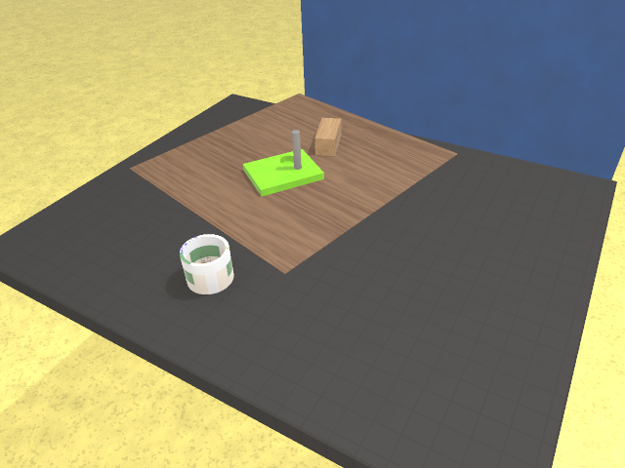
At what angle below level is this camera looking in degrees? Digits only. 39
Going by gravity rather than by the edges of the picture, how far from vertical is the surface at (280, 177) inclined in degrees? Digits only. 90
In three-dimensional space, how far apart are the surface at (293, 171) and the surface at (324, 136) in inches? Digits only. 3
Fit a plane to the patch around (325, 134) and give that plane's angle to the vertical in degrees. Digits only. 89
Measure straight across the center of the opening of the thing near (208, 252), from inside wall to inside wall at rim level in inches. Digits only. 2
